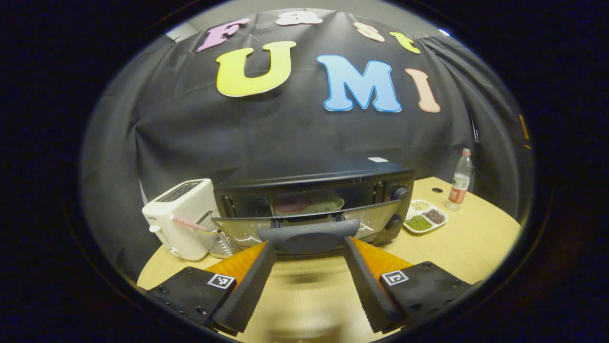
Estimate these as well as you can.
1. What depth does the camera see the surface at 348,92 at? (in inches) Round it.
around 20 inches
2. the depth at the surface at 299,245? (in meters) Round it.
around 0.14 meters
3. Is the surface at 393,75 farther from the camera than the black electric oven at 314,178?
yes
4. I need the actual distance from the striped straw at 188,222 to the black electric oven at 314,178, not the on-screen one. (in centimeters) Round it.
around 28 centimeters
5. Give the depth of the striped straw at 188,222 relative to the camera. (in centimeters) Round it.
around 23 centimeters
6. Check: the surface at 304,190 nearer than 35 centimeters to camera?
yes
